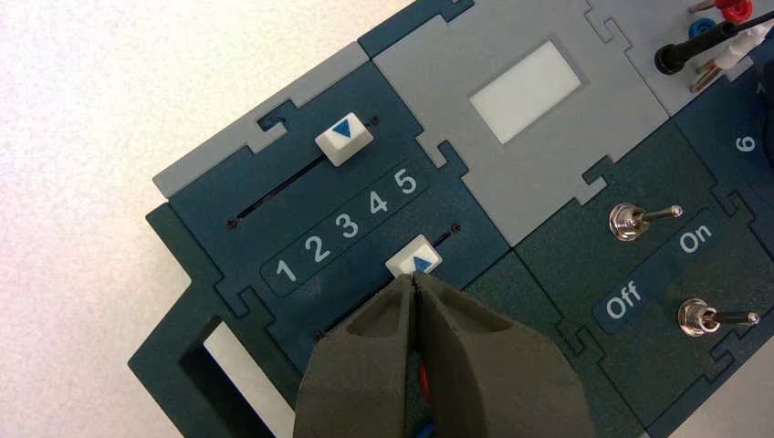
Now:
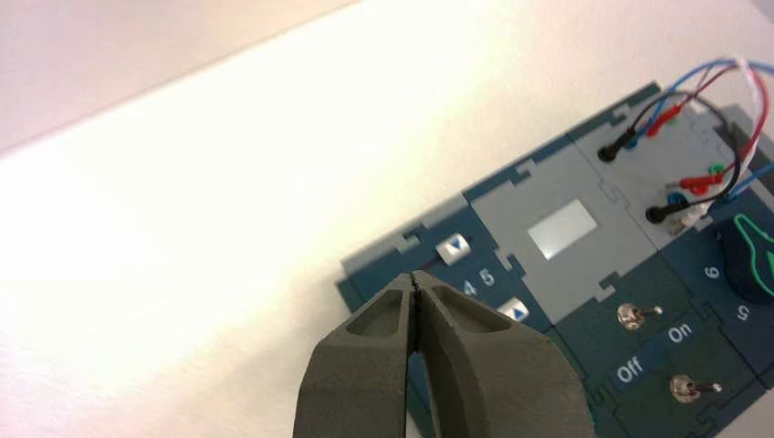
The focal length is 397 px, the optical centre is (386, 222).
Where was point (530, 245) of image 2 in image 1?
[476, 124]
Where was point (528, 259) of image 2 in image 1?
[474, 147]
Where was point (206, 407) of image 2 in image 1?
out of view
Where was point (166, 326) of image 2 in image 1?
out of view
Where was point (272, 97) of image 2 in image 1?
out of view
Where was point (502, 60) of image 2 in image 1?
out of view
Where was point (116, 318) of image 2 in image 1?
out of view
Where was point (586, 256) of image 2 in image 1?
[563, 135]
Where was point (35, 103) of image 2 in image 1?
out of view
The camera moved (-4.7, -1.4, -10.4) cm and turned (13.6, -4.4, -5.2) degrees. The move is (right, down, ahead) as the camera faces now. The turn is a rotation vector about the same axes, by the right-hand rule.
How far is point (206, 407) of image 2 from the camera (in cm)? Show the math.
In image 1: out of view, so can't triangulate
Depth: about 23.8 cm
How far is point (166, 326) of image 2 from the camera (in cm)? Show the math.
In image 1: out of view, so can't triangulate
Depth: about 25.3 cm
